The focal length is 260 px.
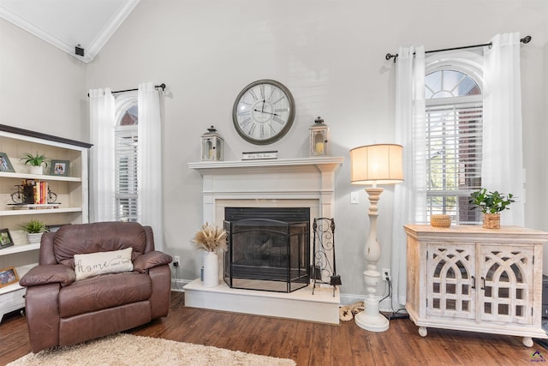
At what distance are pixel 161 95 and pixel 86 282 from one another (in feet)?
7.54

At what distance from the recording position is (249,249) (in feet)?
9.52

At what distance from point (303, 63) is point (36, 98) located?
3.24m

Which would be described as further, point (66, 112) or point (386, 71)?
point (66, 112)

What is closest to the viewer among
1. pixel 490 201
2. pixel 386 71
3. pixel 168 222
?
pixel 490 201

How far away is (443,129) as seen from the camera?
2623 mm

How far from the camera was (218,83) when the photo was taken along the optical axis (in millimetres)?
3137

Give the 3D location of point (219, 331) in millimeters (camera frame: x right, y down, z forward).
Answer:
(-483, 1316, 2266)

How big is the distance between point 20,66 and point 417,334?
5004 mm

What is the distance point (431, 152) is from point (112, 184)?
3.85 metres

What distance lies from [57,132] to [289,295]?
3543 millimetres

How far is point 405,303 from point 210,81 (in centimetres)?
328

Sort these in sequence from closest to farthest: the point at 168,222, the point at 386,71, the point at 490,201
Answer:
the point at 490,201
the point at 386,71
the point at 168,222

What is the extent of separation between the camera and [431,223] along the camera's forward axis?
7.52ft

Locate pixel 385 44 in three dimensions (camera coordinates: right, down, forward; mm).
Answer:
(1174, -1457, 2680)

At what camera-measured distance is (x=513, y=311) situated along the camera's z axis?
202 centimetres

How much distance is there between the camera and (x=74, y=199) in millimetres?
3400

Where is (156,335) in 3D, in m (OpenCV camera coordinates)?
(-1.01, 1.31, 2.20)

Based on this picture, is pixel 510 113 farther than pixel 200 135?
No

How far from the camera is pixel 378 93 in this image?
106 inches

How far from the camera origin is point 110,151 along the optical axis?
11.1 feet

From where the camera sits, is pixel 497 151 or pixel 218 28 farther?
pixel 218 28

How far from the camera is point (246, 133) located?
3.02 metres
